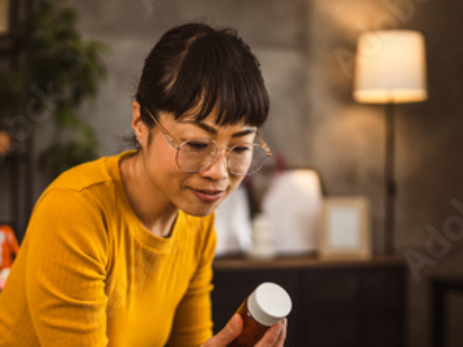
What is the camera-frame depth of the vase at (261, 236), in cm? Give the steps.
Edge pixels: (262, 212), (262, 259)
True span parallel to the image plane ~ 22.7 cm
Span in pixels = 259 - 212 = 47 px
Focal length ~ 730 px
Distance = focal length * true span / span in pixels = 730 * 22.7 / 47 = 352.6 cm
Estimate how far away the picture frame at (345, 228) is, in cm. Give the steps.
Edge pixels: (345, 196), (345, 260)
True span parallel to the image plane ~ 32.4 cm
Span in pixels = 260 - 196 = 64 px
Distance = focal length * true span / span in pixels = 730 * 32.4 / 64 = 369.6 cm
